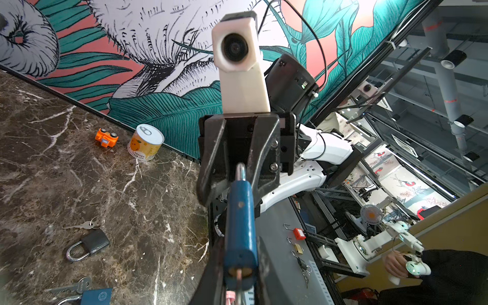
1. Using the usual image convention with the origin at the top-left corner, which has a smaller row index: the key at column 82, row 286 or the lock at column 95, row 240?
The lock
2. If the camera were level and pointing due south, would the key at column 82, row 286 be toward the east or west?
East
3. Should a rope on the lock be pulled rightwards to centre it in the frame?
Yes
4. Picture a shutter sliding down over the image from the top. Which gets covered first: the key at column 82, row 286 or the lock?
The lock
